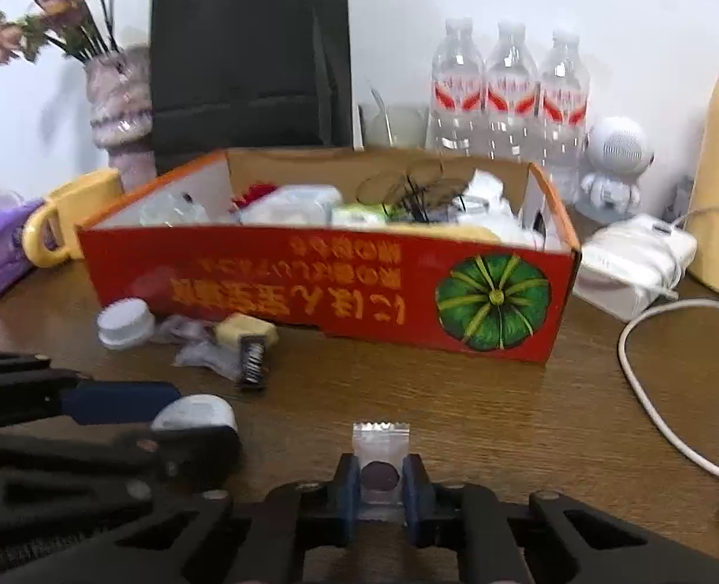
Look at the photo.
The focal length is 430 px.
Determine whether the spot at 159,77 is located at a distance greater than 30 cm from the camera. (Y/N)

Y

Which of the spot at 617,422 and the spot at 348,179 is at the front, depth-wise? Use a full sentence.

Of the spot at 617,422 and the spot at 348,179, nearest the camera position is the spot at 617,422.

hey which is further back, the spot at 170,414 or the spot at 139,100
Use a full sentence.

Out of the spot at 170,414 and the spot at 139,100, the one further from the camera is the spot at 139,100.

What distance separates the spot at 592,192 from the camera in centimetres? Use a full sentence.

Relative to the camera, the spot at 592,192 sits at a depth of 47.2 cm.

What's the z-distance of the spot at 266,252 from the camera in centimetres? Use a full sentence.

The z-distance from the camera to the spot at 266,252 is 23.6 cm.

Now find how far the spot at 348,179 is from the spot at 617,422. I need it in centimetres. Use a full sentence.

The distance from the spot at 617,422 to the spot at 348,179 is 33.7 cm.

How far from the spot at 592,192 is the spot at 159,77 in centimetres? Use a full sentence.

Going straight from the spot at 159,77 to the spot at 592,192 covers 57.2 cm.

